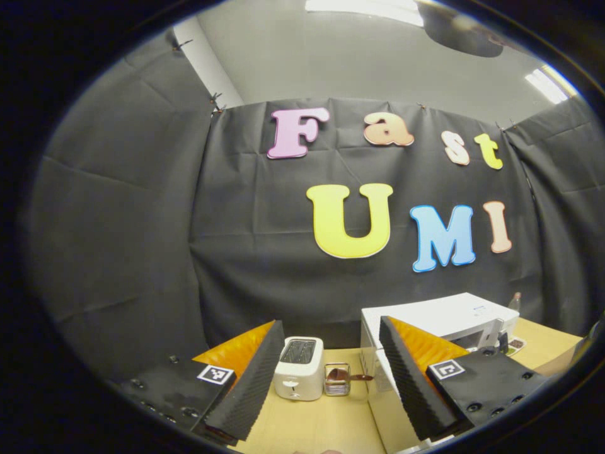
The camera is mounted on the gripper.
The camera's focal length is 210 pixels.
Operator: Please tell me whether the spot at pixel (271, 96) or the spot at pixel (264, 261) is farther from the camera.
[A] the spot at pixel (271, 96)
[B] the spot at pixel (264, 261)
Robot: [A] the spot at pixel (271, 96)
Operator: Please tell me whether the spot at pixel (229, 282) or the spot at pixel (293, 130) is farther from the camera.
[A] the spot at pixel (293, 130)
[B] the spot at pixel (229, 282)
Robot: [A] the spot at pixel (293, 130)
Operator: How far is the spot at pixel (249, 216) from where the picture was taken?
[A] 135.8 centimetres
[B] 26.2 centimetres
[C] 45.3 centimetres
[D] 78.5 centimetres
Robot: [D] 78.5 centimetres
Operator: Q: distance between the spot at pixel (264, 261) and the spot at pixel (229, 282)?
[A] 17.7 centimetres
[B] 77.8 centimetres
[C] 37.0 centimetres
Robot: [A] 17.7 centimetres
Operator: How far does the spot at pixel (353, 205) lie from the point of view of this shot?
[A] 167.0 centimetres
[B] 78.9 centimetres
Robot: [B] 78.9 centimetres
